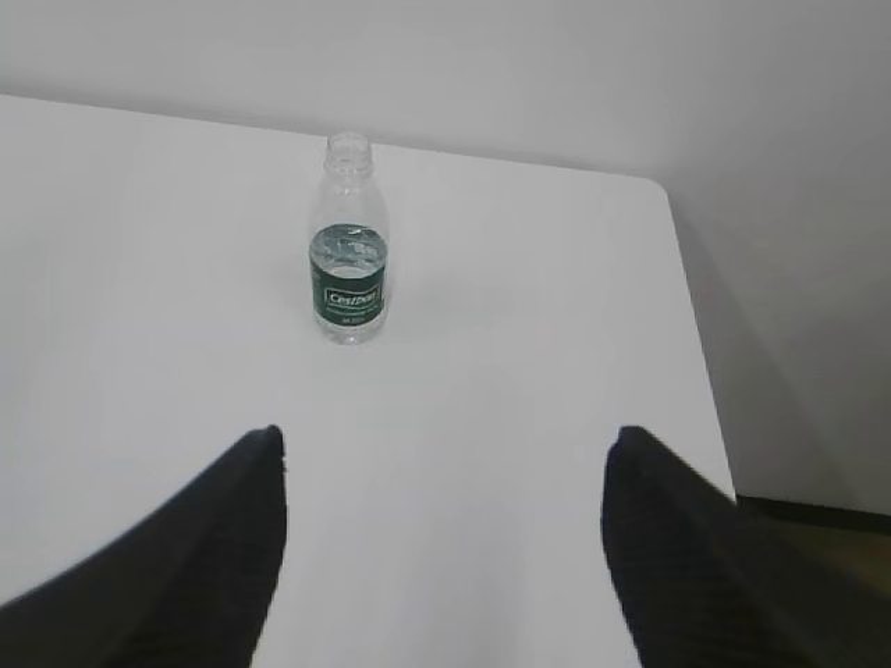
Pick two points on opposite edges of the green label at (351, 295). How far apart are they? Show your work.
Real size: about 5.3 cm
Edge pixels: (314, 293), (383, 298)
Apparent size = sqrt((383 - 314)^2 + (298 - 293)^2) = 69 px
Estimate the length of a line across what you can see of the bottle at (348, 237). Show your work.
Real size: about 5.6 cm
Edge pixels: (309, 237), (389, 237)
Apparent size = 389 - 309 = 80 px
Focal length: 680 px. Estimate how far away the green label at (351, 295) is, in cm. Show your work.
Distance = focal length * real size / apparent size = 680 * 5.3 / 69 = 52.2 cm
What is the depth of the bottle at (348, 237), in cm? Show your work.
Distance = focal length * real size / apparent size = 680 * 5.6 / 80 = 47.6 cm
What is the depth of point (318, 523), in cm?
44.8
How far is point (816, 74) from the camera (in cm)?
64.0
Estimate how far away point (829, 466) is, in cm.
110.3
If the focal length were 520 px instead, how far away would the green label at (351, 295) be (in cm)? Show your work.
Distance = focal length * real size / apparent size = 520 * 5.3 / 69 = 39.9 cm
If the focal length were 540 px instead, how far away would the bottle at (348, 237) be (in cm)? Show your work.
Distance = focal length * real size / apparent size = 540 * 5.6 / 80 = 37.8 cm
